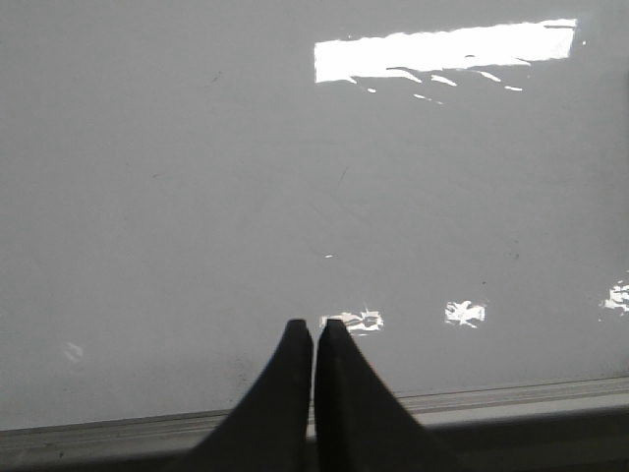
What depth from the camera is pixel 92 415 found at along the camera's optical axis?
0.250 meters

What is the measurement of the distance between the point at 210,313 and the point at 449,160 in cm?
16.7

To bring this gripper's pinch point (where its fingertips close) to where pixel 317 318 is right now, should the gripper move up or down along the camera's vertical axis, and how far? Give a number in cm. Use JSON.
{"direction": "down", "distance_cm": 2.3}

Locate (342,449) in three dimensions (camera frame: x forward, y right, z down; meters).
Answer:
(0.067, 0.004, 0.032)

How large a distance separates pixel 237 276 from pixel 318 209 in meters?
0.061

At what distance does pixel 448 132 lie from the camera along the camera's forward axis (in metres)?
0.302

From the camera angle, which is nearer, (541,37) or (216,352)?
(216,352)

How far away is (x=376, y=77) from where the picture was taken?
1.017ft

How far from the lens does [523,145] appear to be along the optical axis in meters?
0.302

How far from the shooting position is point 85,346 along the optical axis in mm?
260

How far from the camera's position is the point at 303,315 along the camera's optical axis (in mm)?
268

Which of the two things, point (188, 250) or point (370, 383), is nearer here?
point (370, 383)

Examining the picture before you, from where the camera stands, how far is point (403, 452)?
0.066 metres

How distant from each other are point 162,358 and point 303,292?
82 millimetres

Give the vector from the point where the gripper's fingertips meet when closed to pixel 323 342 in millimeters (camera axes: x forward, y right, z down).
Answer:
(-15, 2, -7)

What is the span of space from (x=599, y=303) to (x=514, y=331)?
5.3 cm

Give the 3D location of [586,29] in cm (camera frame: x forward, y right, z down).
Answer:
(32.8, 18.1, -12.5)

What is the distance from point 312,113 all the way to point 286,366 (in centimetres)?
23.0

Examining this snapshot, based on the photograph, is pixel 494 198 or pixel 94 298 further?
pixel 494 198

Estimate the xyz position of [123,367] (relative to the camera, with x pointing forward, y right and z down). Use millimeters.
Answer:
(258, -101, 80)

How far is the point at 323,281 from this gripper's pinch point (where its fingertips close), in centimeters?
15.7

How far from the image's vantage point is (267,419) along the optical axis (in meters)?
0.073

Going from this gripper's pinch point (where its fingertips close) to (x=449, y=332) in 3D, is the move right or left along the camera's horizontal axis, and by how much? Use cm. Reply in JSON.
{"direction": "right", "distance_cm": 7.4}

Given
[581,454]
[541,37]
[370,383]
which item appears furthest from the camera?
[541,37]

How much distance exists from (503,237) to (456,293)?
4.5 centimetres

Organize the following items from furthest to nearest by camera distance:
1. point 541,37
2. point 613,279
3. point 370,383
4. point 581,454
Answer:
point 541,37
point 613,279
point 581,454
point 370,383

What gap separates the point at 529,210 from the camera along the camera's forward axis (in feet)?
0.952
